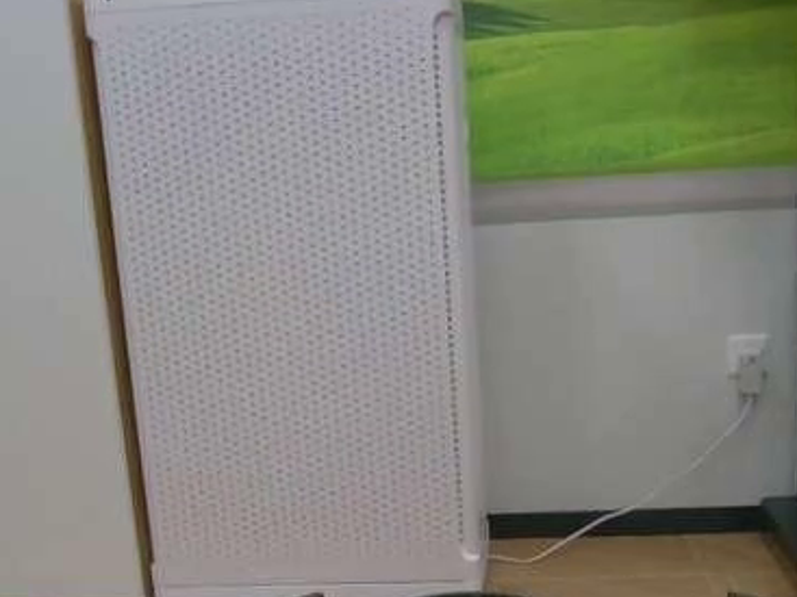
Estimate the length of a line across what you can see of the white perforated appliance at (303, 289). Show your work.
Physical size ≈ 55.3 cm
Edge pixels: (125, 303), (469, 277)
Size in the image = sqrt((469 - 125)^2 + (303 - 277)^2) = 345 px
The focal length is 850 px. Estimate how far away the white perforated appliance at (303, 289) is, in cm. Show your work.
Distance from the camera = focal length * physical size / size in the image = 850 * 55.3 / 345 = 136.2 cm
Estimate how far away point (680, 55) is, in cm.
168.7
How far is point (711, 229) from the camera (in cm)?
175.2
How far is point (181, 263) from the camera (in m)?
1.337
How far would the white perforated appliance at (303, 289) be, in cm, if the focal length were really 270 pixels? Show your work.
Distance from the camera = focal length * physical size / size in the image = 270 * 55.3 / 345 = 43.3 cm
